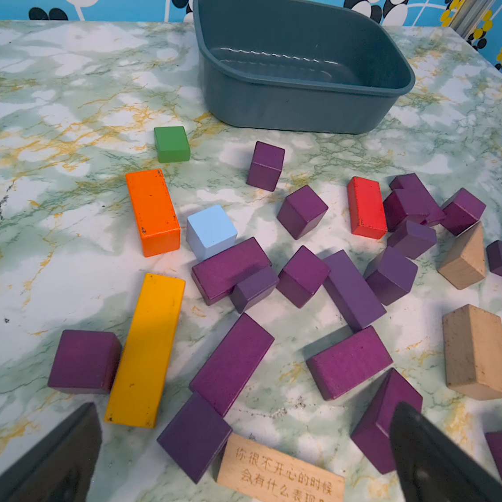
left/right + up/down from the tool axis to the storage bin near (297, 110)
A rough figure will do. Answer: You'd go 61 millimeters right and 69 millimeters up.
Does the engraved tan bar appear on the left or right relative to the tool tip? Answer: My answer: right.
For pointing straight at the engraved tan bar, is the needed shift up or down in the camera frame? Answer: Down, in the camera frame.
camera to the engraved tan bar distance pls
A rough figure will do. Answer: Estimated at 173 millimeters.
